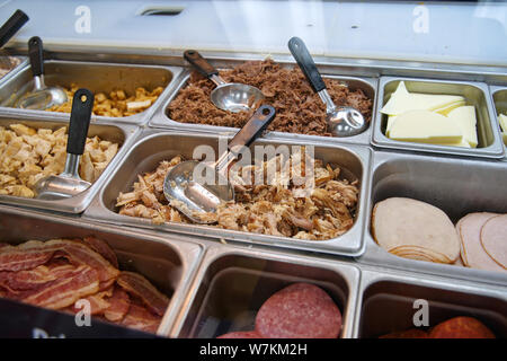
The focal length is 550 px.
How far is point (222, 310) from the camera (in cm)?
60.9
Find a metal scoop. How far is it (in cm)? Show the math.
Location: (219, 184)
Endpoints: (179, 210), (273, 107)
Apparent size = √((273 − 179)² + (210 − 107)²) = 139 px
Actual size ≈ 17.2 cm
Depth = focal length × actual size / apparent size = 550 × 17.2 / 139 = 68.1 cm
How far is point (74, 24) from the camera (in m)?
0.961
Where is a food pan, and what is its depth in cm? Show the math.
Location: (185, 147)
Endpoints: (108, 178), (365, 203)
Apparent size = √((365 − 108)² + (203 − 178)²) = 258 px
Actual size ≈ 33.3 cm
Depth = focal length × actual size / apparent size = 550 × 33.3 / 258 = 71.0 cm
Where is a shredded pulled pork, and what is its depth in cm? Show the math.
Location: (260, 202)
Endpoints: (118, 197), (355, 204)
Apparent size = √((355 − 118)² + (204 − 197)²) = 237 px
Actual size ≈ 28.3 cm
Depth = focal length × actual size / apparent size = 550 × 28.3 / 237 = 65.7 cm
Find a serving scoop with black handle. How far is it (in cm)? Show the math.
Location: (73, 153)
Endpoints: (56, 199), (89, 90)
Apparent size = √((89 − 56)² + (199 − 90)²) = 114 px
Actual size ≈ 14.3 cm
Depth = focal length × actual size / apparent size = 550 × 14.3 / 114 = 69.0 cm
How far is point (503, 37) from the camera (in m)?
0.822
